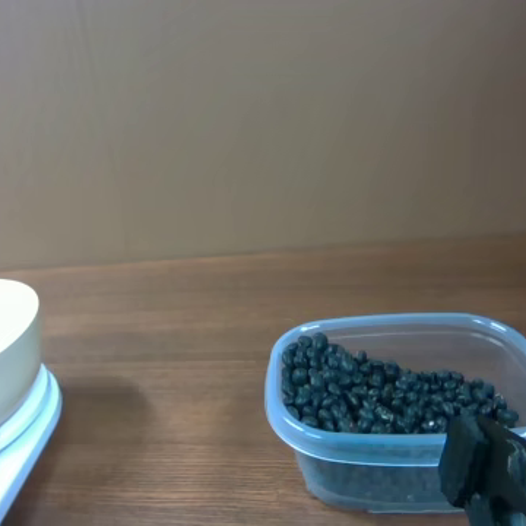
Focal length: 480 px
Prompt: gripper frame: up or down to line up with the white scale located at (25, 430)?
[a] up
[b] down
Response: b

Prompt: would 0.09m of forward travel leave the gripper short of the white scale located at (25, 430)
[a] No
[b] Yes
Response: b

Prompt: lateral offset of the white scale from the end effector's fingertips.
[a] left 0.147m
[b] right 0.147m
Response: a

